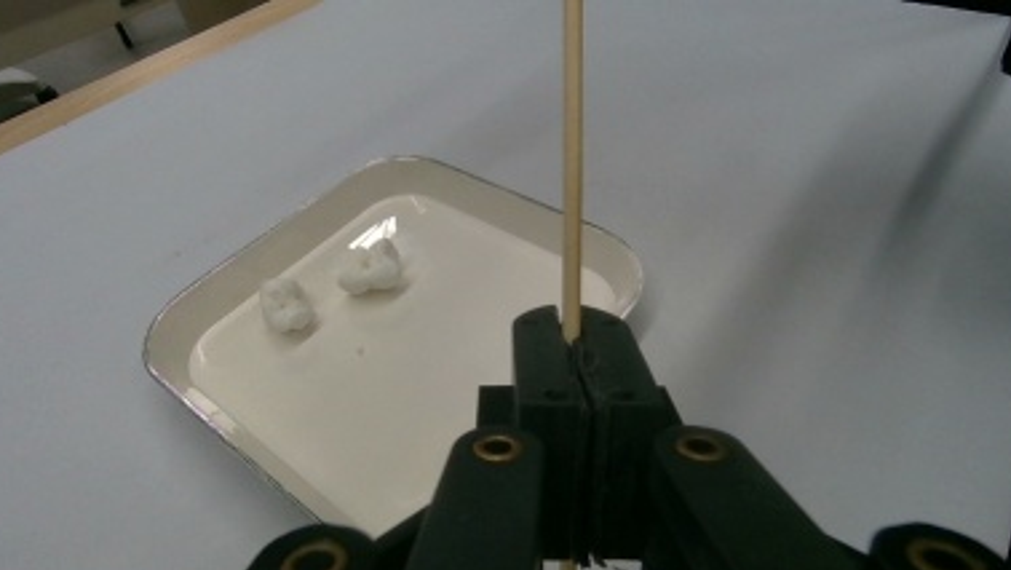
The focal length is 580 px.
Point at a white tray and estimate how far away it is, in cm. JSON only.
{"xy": [341, 405], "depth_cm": 20.9}
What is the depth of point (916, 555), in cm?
5.7
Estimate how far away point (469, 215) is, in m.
0.273
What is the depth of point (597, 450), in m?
0.079
